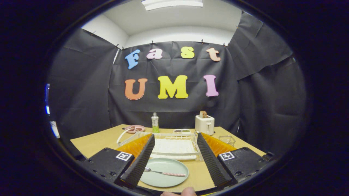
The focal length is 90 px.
What's farther from the viewpoint: the rack seen at 174,148 or the surface at 233,48? -> The surface at 233,48 is further away.
How much distance separates the camera from the surface at 173,68? -> It's about 1.055 meters away.
Any idea how far the surface at 157,65 is from the rack seen at 174,148? -> roughly 1.069 meters
Find the distance between the surface at 173,68 and the surface at 233,48. -> Straight line: 0.990 meters.
